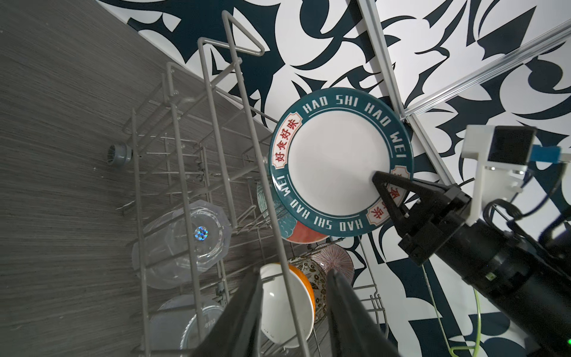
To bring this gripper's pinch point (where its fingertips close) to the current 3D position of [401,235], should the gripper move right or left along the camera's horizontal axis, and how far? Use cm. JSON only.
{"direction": "right", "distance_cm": 12.9}

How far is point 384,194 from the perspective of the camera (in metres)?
0.268

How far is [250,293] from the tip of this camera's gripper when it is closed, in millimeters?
22

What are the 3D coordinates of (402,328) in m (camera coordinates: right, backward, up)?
(0.359, -0.645, -0.474)

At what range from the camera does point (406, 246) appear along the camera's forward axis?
0.717 feet

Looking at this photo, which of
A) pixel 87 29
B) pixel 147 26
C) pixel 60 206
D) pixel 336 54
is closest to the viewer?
pixel 60 206

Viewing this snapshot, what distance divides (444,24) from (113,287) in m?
0.872

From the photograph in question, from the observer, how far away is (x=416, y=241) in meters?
0.210

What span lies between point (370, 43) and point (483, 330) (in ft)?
2.663

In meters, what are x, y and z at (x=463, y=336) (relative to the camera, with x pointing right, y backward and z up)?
(0.490, -0.569, -0.439)

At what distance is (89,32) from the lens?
0.316m

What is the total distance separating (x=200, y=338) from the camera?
0.145 meters

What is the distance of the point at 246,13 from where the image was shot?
444 millimetres

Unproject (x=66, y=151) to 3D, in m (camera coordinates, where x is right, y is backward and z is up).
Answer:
(-0.272, -0.242, 0.023)

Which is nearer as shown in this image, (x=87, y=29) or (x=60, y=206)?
(x=60, y=206)

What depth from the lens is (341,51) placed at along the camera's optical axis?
0.565 meters

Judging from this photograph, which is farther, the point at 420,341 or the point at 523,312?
the point at 420,341

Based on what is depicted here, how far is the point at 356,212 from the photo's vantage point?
0.301 meters

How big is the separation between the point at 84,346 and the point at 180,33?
0.511 metres

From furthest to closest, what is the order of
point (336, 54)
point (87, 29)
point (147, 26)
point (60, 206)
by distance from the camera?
point (336, 54) > point (147, 26) > point (87, 29) > point (60, 206)

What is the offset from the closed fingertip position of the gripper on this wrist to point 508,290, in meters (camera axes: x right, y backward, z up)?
(0.195, -0.084, -0.050)

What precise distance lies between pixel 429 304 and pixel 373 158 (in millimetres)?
616

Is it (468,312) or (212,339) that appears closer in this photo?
(212,339)

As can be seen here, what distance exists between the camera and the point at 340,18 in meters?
0.496

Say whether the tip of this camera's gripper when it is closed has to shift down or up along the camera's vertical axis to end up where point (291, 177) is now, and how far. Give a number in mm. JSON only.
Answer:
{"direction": "up", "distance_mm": 42}

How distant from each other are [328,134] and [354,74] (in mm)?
445

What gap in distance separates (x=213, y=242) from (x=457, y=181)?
31.15 inches
